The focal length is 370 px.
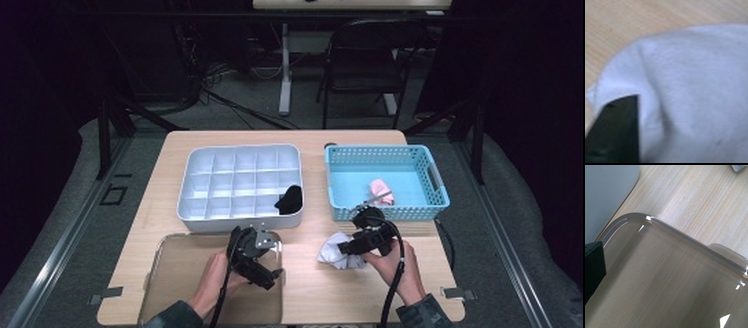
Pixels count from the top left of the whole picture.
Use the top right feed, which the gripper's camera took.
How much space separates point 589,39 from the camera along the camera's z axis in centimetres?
20.0

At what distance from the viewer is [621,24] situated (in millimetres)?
198

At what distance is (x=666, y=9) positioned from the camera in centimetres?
19.4

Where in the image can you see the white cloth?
(718, 128)

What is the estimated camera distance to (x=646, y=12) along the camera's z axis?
0.644 feet
